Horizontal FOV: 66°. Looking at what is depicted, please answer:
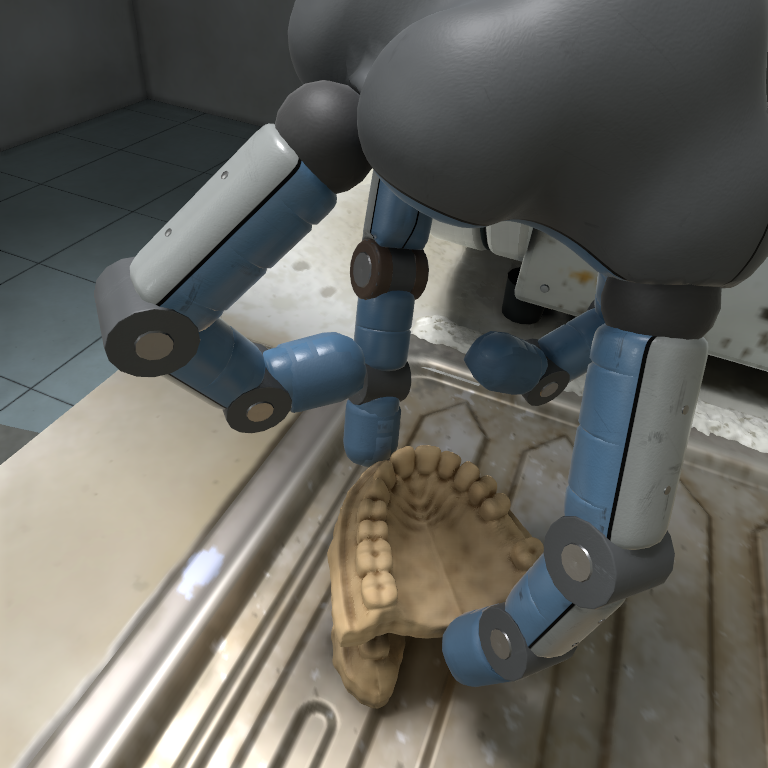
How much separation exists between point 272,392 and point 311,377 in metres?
0.012

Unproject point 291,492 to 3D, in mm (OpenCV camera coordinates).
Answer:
(-44, 52, 284)

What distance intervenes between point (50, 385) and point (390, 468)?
1.407m

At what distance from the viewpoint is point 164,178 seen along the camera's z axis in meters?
2.276

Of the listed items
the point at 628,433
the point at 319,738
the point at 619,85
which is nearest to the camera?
the point at 619,85

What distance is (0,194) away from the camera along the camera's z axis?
2.063 metres

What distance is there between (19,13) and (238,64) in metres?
0.836

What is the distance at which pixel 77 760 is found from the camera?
19.5cm

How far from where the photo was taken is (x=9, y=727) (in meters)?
0.202

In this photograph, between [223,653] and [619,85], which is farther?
[223,653]

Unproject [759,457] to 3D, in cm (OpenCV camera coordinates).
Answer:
(20.9, 4.1, 33.1)

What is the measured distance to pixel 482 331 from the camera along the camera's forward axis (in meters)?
0.401

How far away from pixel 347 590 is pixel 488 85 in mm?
154

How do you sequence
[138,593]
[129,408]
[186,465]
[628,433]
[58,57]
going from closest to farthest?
[628,433], [138,593], [186,465], [129,408], [58,57]

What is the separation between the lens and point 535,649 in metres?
0.155

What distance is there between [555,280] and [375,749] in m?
0.269

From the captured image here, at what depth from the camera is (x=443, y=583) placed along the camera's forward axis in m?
0.203

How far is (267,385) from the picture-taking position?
0.168 m

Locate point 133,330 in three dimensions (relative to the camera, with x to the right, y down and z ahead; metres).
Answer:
(-0.057, -0.012, 0.135)

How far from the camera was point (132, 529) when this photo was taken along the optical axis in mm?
264

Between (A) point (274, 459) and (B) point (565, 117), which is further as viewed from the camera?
(A) point (274, 459)

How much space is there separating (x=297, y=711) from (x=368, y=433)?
0.104 metres

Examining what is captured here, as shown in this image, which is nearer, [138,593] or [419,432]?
[138,593]
